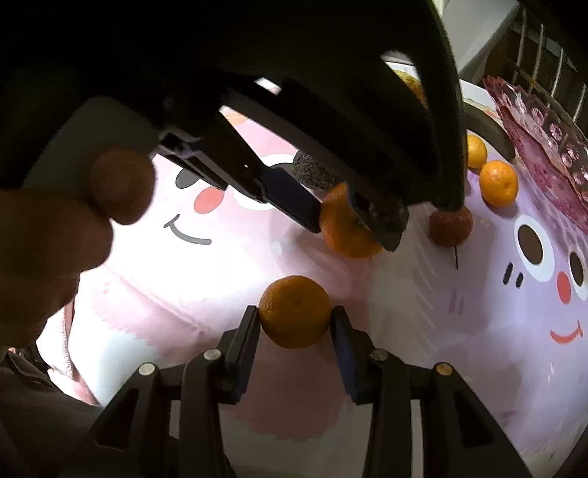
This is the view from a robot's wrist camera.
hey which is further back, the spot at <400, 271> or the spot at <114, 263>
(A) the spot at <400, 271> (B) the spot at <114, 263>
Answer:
B
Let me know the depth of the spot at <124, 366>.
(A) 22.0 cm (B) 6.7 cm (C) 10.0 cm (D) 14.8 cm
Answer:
D
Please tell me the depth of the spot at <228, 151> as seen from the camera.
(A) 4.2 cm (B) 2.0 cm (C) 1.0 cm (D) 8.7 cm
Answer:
D
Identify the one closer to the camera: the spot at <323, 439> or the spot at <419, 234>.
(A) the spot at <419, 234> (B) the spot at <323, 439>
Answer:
B
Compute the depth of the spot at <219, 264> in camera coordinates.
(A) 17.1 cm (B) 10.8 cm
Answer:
A
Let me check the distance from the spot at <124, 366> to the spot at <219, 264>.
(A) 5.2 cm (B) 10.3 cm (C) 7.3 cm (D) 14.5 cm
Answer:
D
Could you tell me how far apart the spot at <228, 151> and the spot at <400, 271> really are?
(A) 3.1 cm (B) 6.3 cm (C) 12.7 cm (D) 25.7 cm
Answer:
C
